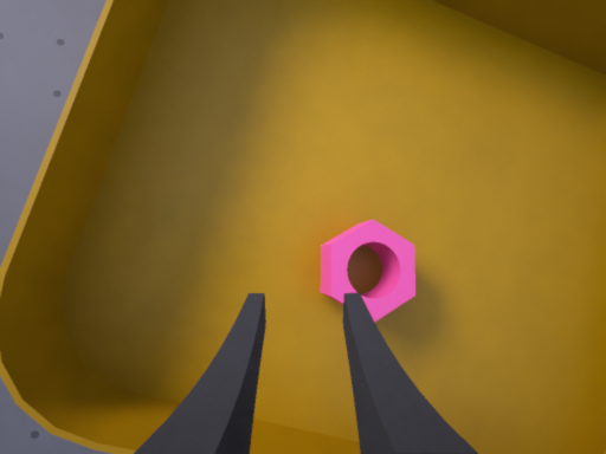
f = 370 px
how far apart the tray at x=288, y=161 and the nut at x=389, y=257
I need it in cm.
6.6
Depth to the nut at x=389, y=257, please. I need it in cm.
17.1
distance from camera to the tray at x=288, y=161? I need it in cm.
17.9
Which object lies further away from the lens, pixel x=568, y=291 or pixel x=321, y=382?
pixel x=568, y=291
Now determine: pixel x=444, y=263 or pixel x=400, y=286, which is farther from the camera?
pixel x=444, y=263
